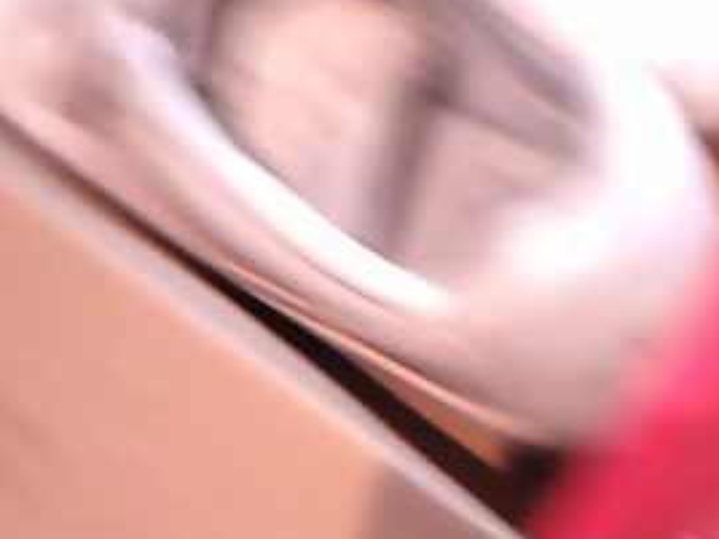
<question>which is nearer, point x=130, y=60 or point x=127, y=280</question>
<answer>Looks like point x=127, y=280.</answer>
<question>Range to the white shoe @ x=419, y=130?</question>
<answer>About 30.3cm.</answer>
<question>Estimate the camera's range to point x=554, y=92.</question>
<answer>27.1cm, roughly.</answer>
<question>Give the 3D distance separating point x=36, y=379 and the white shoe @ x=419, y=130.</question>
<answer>Just about 11.4cm.</answer>
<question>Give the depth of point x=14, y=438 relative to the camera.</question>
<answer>Estimated at 24.1cm.</answer>
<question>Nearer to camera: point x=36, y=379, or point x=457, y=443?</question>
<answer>Pretty sure it's point x=36, y=379.</answer>
